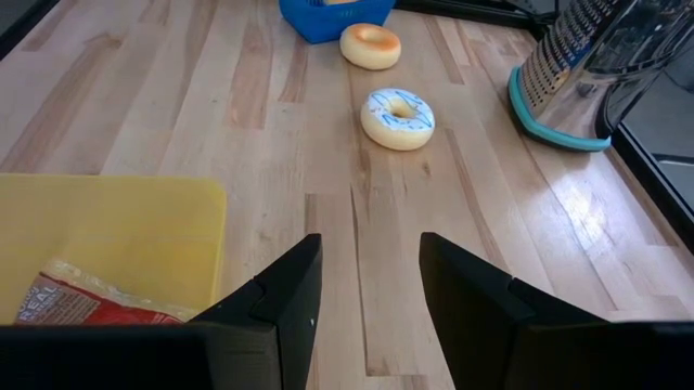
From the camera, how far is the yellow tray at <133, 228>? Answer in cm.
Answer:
26.0 centimetres
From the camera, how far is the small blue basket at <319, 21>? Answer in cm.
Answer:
46.3 centimetres
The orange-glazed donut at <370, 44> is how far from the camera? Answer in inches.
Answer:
18.0 inches
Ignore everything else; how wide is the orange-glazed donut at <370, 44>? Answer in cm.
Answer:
8.2 centimetres
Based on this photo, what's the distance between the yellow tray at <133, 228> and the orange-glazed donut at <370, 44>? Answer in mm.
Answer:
349 millimetres
